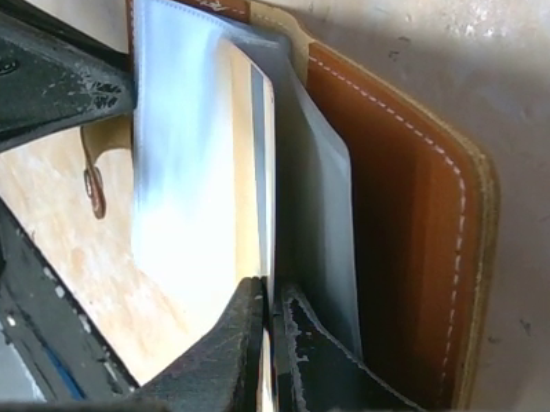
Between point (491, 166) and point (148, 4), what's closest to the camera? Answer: Point (491, 166).
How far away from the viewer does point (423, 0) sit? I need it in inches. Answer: 4.4 inches.
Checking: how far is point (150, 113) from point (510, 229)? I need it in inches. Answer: 4.7 inches.
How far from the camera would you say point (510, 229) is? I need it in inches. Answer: 4.3 inches.
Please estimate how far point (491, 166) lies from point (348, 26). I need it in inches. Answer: 1.7 inches.
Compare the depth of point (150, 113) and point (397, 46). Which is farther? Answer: Point (150, 113).
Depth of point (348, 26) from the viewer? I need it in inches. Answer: 5.0 inches.
